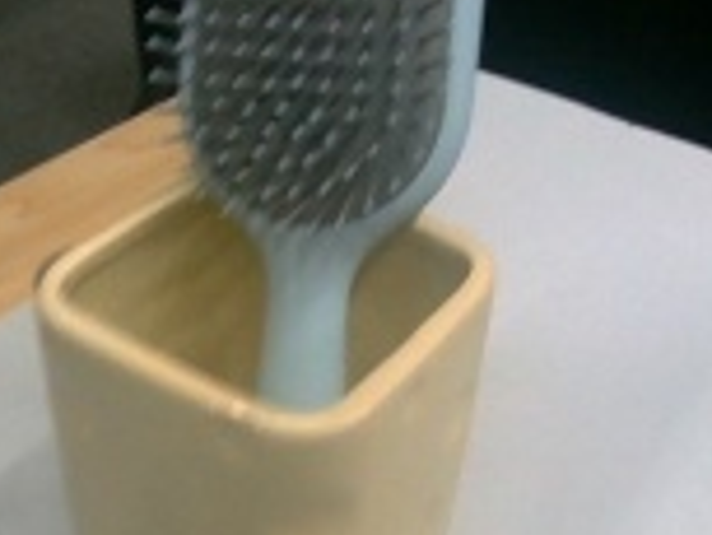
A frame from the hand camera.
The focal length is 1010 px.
Input: Tell me the distance between the camera and pixel column 20, row 188. (Unit: centimetres)
Output: Pixel column 20, row 188 appears at a camera distance of 49.1 centimeters.
Input: Tell me the distance between the camera and pixel column 258, row 276. (Unit: centimetres)
Output: Pixel column 258, row 276 appears at a camera distance of 28.2 centimeters.
Input: Tell me the distance between the camera and the brush @ column 332, row 20. (Unit: centimetres)
Output: The brush @ column 332, row 20 appears at a camera distance of 22.7 centimeters.
